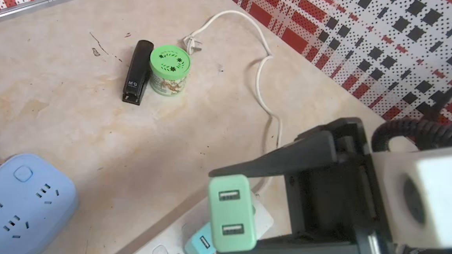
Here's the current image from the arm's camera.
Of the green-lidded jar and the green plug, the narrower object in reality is the green plug.
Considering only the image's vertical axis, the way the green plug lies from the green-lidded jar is down.
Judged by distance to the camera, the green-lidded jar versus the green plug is farther.
